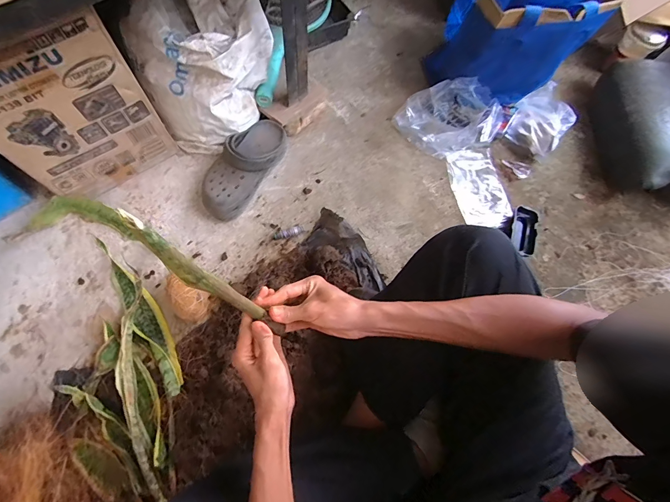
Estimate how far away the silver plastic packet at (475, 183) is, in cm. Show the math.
Edge pixels: (468, 149), (498, 228)
Physical size ≈ 18.9 cm
Apparent size = √((498 - 468)² + (228 - 149)²) = 85 px
Focal length ≈ 340 px
Depth = focal length · physical size / apparent size = 340 · 18.9 / 85 = 75.6 cm
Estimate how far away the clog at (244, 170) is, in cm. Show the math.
Edge pixels: (276, 121), (209, 213)
Physical size ≈ 22.9 cm
Apparent size = √((276 - 209)² + (213 - 121)²) = 114 px
Depth = focal length · physical size / apparent size = 340 · 22.9 / 114 = 68.3 cm
